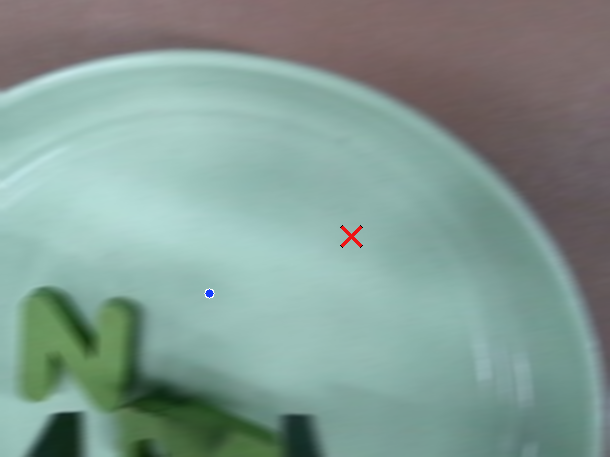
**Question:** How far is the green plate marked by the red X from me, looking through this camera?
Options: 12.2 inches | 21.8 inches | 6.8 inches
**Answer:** 6.8 inches

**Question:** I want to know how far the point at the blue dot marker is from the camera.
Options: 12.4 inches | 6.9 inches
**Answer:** 6.9 inches

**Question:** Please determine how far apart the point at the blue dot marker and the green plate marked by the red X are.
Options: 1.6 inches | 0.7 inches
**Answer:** 1.6 inches

